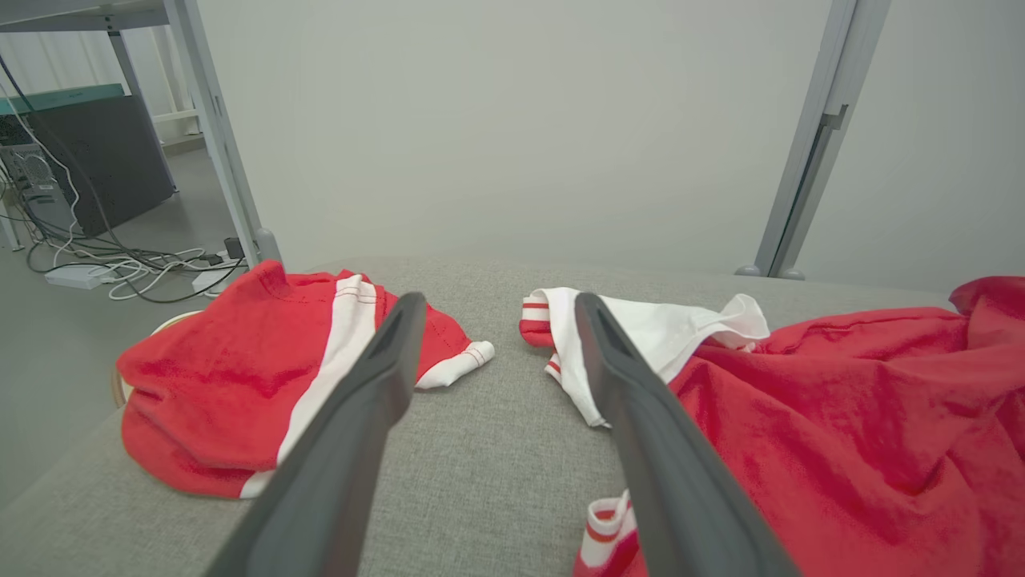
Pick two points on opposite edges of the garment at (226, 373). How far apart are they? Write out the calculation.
Actual span ≈ 16.7 cm
Edges: (153, 475), (299, 275)
Apparent span = sqrt((299 - 153)^2 + (475 - 275)^2) = 248 px
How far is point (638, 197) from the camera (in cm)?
65.1
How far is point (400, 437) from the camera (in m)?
0.224
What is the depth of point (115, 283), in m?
1.121
